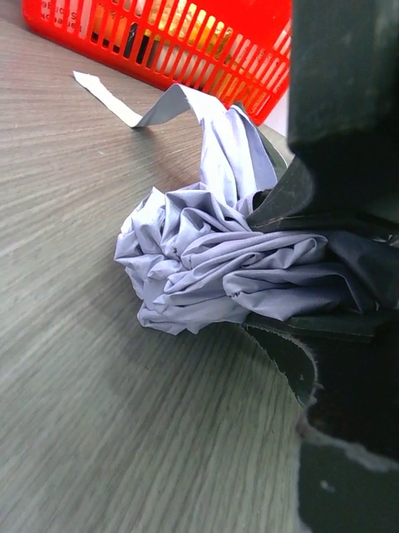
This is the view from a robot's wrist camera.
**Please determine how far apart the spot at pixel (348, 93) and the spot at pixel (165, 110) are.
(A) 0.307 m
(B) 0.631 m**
A

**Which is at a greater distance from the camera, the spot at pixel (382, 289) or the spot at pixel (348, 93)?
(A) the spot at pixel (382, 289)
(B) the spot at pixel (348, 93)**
A

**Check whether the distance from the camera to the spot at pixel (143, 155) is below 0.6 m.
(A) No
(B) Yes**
B

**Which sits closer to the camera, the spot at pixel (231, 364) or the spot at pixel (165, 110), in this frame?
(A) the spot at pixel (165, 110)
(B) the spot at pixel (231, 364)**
B

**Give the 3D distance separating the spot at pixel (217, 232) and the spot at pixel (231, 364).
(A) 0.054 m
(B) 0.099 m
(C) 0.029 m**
A

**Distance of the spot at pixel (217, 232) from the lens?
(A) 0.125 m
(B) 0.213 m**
A

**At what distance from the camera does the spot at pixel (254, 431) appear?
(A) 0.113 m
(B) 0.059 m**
A

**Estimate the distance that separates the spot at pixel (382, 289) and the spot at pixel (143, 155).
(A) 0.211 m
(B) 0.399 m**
A

